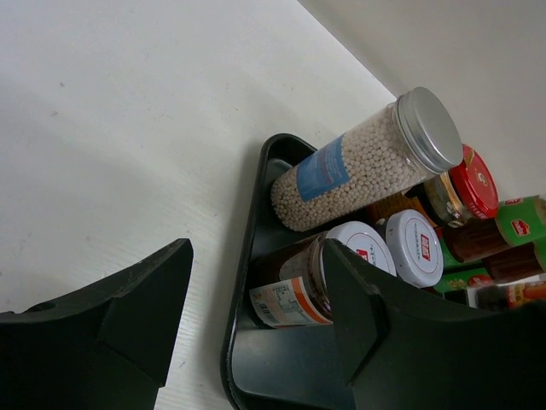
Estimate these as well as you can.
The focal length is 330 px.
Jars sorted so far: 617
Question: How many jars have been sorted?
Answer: So far, 617 jars have been sorted.

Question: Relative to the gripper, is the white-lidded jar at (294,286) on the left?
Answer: no

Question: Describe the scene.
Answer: A dark tray holding several jars and bottles sits on a white surface. One clear jar is full of small pale balls, and others have white or red lids. Two black gripper fingers reach in from the bottom of the view.

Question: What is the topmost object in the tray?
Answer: It is a clear jar filled with small beige balls, with a silvery lid and a blue label.

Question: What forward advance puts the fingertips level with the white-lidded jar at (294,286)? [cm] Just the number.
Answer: 1.6

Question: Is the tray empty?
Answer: No, the tray has several jars and bottles in it.

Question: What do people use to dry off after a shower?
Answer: A towel

